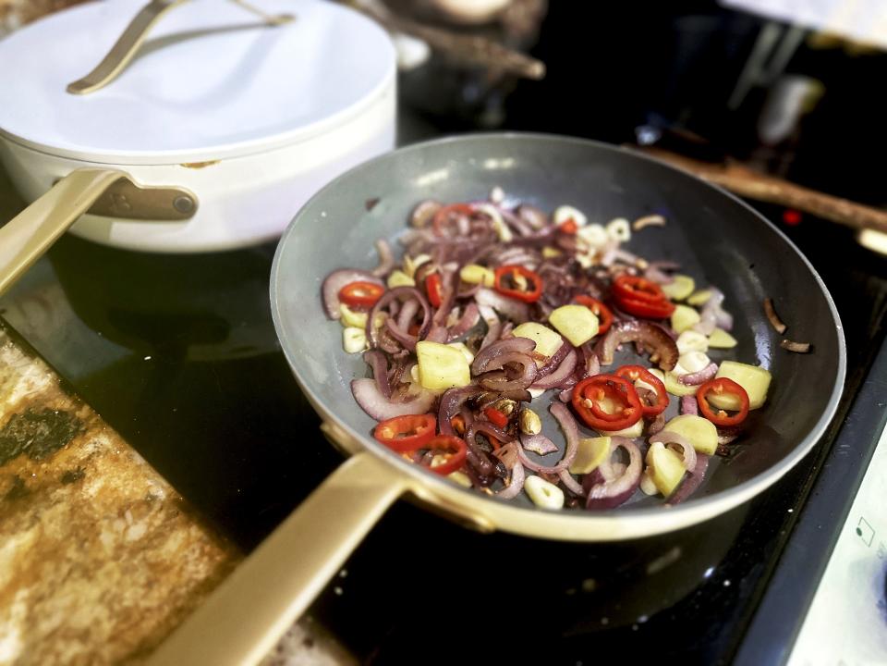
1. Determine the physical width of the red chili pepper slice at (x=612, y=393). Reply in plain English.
I'd estimate 2.9 centimeters.
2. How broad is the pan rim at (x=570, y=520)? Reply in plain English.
22.0 centimeters, roughly.
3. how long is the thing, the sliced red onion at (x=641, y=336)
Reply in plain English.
It measures roughly 4.3 centimeters.
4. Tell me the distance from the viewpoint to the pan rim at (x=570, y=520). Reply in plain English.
I'd estimate 31.5 centimeters.
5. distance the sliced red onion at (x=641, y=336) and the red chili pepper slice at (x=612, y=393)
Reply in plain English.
Looks like 5.4 centimeters.
